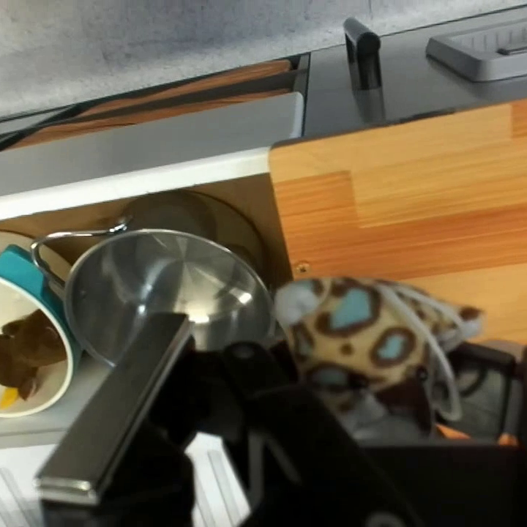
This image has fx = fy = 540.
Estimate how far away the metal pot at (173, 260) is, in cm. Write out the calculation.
Real size ≈ 12.9 cm
Edges: (64, 291), (264, 259)
Apparent size = √((264 - 64)² + (291 - 259)²) = 203 px
Distance from the camera = focal length · real size / apparent size = 540 · 12.9 / 203 = 34.3 cm
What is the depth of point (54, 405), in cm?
39.5
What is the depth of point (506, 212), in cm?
26.3
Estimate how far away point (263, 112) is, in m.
0.379
